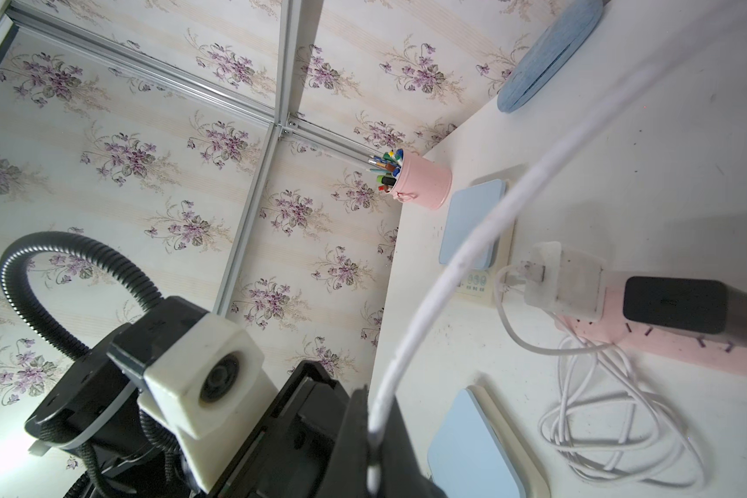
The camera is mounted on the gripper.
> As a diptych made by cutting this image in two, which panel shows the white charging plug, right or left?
right
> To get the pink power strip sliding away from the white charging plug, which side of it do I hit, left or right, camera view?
left
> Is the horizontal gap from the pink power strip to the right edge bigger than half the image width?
no
